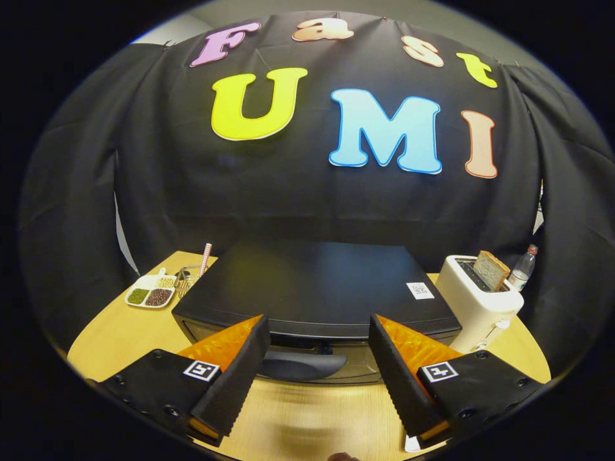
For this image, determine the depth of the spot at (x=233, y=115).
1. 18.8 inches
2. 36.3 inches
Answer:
1. 18.8 inches
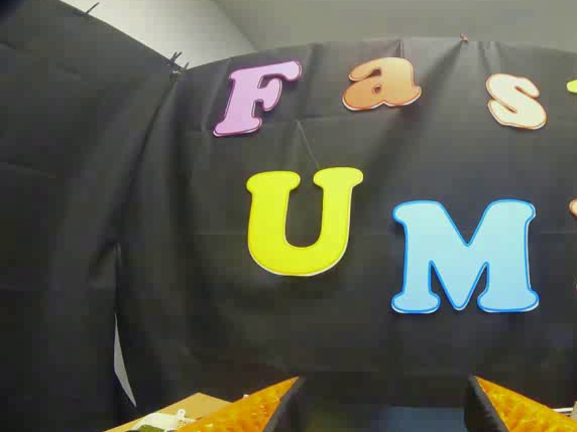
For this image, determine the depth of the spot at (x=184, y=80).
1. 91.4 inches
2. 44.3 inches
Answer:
2. 44.3 inches
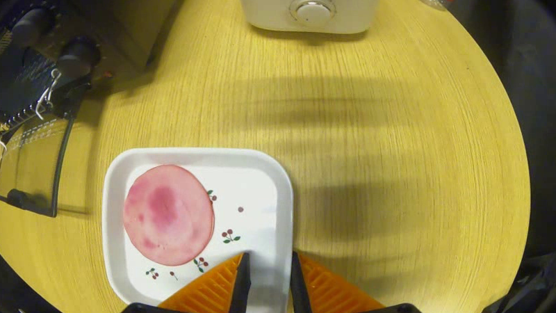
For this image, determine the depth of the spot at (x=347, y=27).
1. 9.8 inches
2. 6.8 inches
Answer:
2. 6.8 inches
